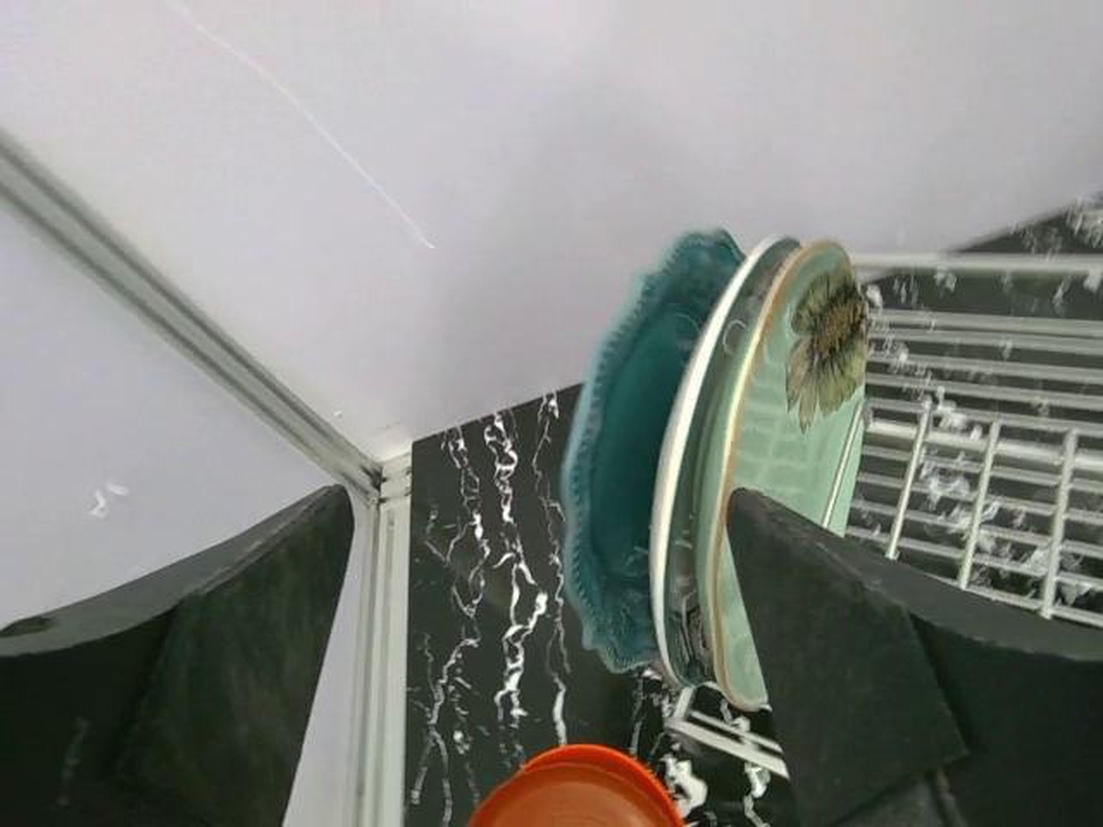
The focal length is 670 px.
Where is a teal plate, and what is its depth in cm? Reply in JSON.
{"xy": [641, 357], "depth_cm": 27.5}
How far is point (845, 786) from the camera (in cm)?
9.3
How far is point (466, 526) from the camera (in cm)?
69.5
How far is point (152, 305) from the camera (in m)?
0.566
